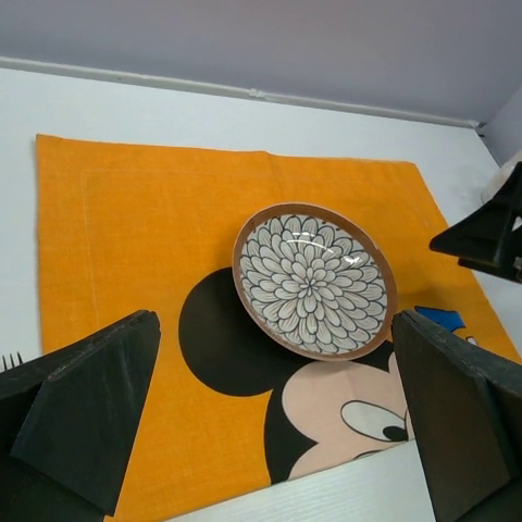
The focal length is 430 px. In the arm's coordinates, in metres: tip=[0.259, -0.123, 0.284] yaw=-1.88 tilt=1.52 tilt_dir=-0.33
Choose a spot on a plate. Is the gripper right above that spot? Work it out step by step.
Plate: at (314, 282)
Going straight down, the gripper lands at: (173, 465)
Error right in the image ≈ 0.133 m
Error up in the image ≈ 0.211 m
Image right, in the arm's axes = (cos(yaw), sin(yaw)) = (cos(-1.88), sin(-1.88)) = (-0.304, -0.953)
Image up, in the arm's axes = (-sin(yaw), cos(yaw)) = (0.953, -0.304)
Move = error right · image right + error up · image up = 0.133 · (-0.304, -0.953) + 0.211 · (0.953, -0.304) = (0.161, -0.191) m
Goal = tip + move = (0.259, -0.123) + (0.161, -0.191) = (0.420, -0.314) m
Length of the move = √(0.161² + (-0.191)²) = 0.250 m
Lined up (within 0.02 m)? 0.250 ≥ 0.02, so no
